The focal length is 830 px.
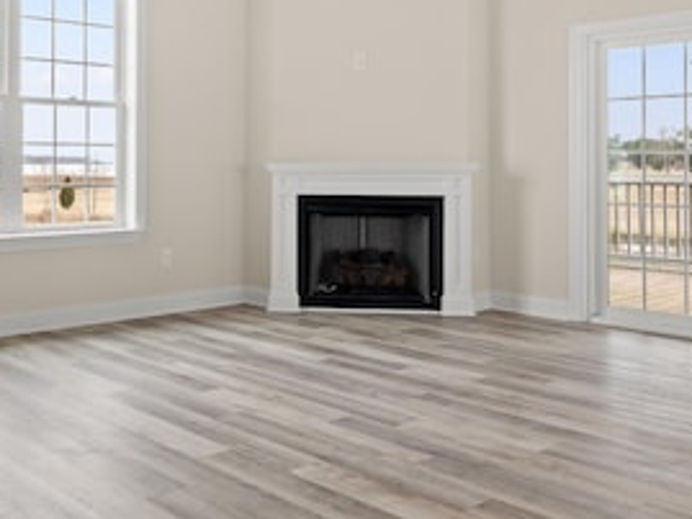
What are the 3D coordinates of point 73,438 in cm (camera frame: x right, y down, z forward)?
(-110, 72, 326)

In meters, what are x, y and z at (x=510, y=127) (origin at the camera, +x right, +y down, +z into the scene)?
(1.18, -1.01, 6.51)

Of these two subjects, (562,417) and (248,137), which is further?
(248,137)

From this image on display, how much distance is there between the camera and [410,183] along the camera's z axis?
6328mm

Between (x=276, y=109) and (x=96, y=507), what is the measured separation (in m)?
4.47

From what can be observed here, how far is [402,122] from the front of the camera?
6443mm

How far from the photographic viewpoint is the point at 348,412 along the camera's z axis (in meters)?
3.81

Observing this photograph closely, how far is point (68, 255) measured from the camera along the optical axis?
18.2 feet

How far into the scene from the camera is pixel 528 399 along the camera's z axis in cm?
418

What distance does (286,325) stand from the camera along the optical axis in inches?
231

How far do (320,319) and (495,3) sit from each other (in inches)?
108

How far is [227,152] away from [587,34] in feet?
9.05

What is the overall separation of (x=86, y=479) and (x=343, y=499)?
883 millimetres

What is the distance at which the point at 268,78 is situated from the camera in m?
6.60

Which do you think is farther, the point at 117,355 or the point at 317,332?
the point at 317,332

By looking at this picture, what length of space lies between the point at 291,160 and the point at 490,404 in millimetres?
3079

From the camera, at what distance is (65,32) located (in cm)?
552

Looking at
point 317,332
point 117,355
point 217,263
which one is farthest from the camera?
point 217,263

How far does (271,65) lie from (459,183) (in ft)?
5.69

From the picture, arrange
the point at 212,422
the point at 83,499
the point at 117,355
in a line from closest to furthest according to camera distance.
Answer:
1. the point at 83,499
2. the point at 212,422
3. the point at 117,355

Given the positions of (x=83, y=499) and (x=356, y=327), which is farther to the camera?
(x=356, y=327)

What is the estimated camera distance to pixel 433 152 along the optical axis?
6.39 meters

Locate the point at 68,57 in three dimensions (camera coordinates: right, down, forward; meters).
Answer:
(-1.98, -1.44, 5.56)
